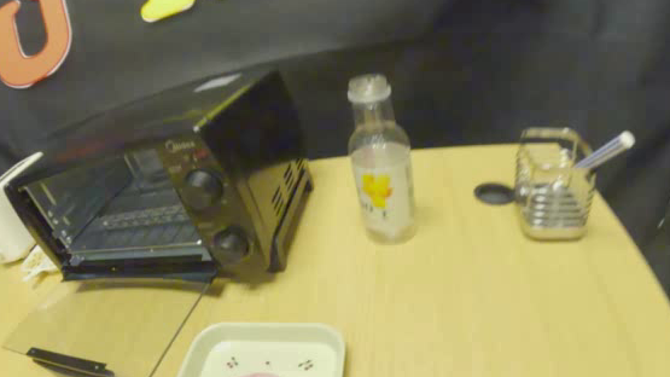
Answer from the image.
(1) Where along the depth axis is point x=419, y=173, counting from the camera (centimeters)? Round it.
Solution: 56 centimeters
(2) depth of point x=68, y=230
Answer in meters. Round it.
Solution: 0.45 meters
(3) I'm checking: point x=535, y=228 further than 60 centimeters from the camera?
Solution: No
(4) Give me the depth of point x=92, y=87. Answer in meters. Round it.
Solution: 0.70 meters
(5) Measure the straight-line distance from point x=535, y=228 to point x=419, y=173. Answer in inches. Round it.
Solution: 9 inches
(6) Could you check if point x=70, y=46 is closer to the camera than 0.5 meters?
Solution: No
